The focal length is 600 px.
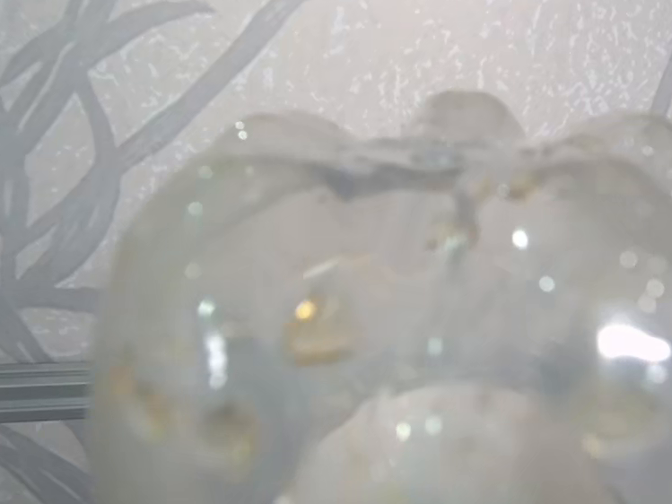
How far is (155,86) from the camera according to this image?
19.11 inches

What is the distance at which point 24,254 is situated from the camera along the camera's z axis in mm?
519

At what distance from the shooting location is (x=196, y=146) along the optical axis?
1.654ft

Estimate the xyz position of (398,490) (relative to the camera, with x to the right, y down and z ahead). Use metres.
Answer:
(0.007, 0.024, 0.067)

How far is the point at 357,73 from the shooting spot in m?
0.491

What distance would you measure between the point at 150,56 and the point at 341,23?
0.476ft

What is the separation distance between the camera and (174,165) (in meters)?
0.507

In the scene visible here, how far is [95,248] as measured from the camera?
522 millimetres

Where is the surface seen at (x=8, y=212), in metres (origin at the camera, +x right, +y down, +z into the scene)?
(-0.238, -0.032, 0.507)

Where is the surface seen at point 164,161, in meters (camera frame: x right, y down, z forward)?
(-0.129, -0.069, 0.504)

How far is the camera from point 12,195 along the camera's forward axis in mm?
504

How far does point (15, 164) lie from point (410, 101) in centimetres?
30.1

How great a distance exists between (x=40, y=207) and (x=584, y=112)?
45.4cm

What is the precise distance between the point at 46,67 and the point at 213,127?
0.392 feet

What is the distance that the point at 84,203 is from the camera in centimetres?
51.0

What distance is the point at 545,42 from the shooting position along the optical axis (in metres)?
0.492
